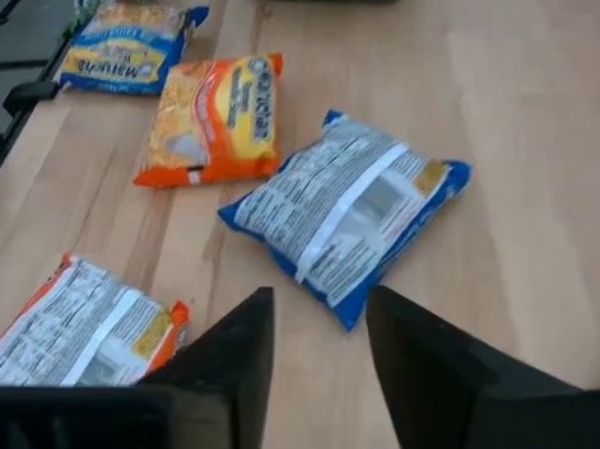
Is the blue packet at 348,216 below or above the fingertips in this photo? The blue packet at 348,216 appears above the fingertips in the photo.
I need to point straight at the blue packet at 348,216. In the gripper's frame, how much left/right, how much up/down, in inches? It's 1.2 inches to the right and 0.9 inches down in the gripper's frame.
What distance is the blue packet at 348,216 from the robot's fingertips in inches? I estimate 5.7 inches.
